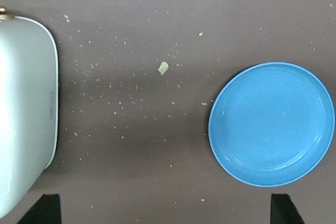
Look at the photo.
How far forward is the white toaster @ <16, 81>, measured from the fingertips along where the gripper points? Use a full sentence.
In the pointing direction, the distance still to close between the jaws and the white toaster @ <16, 81> is 210 millimetres.

find the forward offset of the blue plate @ <273, 123> from the fingertips along the tool axis
Use a full sentence.
Ignoring sideways offset, the blue plate @ <273, 123> is ahead of the fingertips along the tool axis by 393 millimetres.

what's the side-to-side gap from the fingers to the white toaster @ <16, 81>
Use a full sentence.
The side offset from the fingertips to the white toaster @ <16, 81> works out to 171 millimetres left.

Is the gripper more to the left than the blue plate @ <273, 123> is? True or false?
True.

